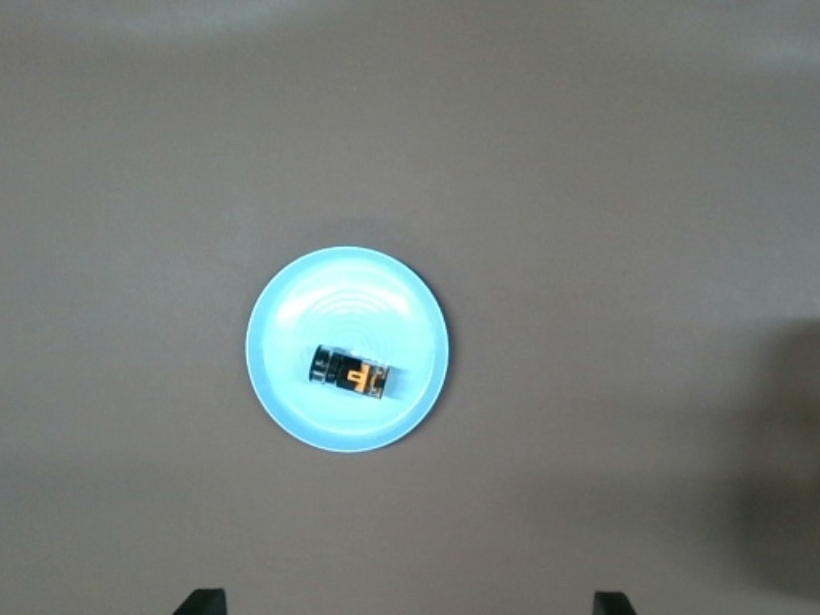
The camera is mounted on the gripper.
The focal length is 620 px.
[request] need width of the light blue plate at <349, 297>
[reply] Best guess: 186 mm.
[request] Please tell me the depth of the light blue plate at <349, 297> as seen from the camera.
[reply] It's about 568 mm away.
